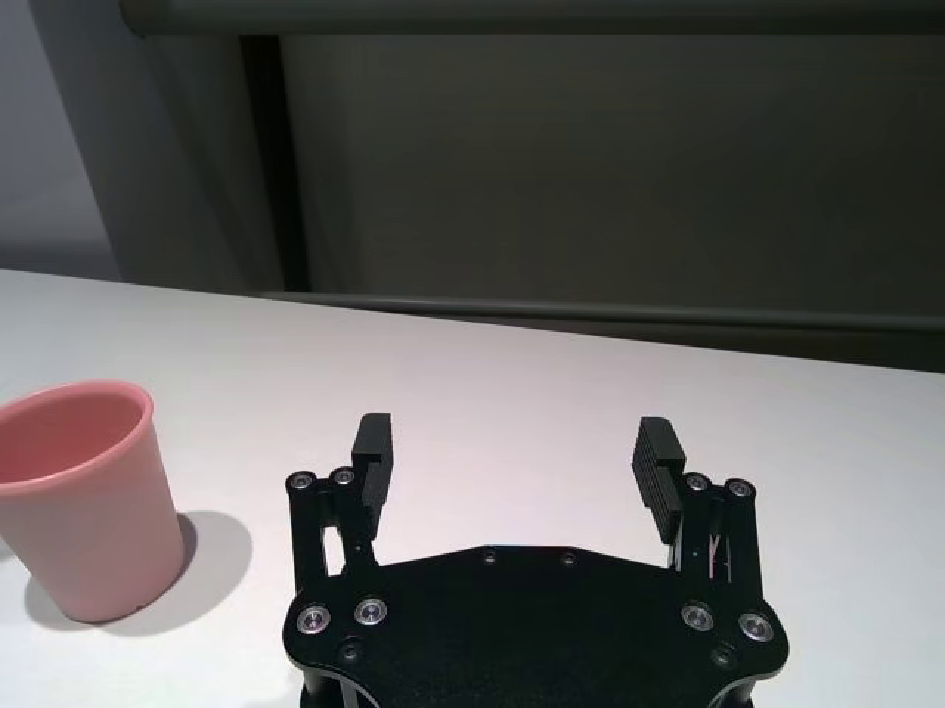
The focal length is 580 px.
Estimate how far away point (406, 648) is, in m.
0.099
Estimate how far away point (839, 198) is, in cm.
85.1
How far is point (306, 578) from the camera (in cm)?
12.3
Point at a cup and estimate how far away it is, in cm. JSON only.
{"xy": [89, 494], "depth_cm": 20.9}
